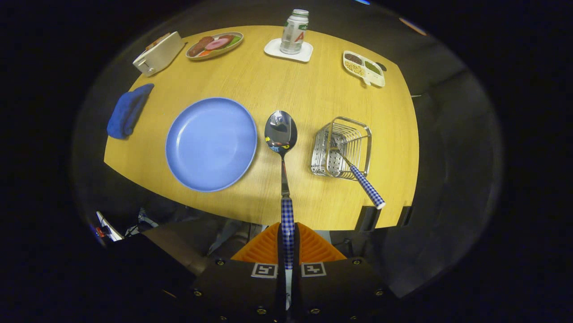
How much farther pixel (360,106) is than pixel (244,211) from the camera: 4.6 cm.
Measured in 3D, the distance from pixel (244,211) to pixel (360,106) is 40.0 cm.
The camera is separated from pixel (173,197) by 25.0 cm.
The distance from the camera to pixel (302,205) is 28.9 cm.
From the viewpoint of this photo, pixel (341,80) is 31.6 cm away.
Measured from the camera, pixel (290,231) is 11.9 cm away.
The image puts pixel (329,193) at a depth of 29.8 cm.
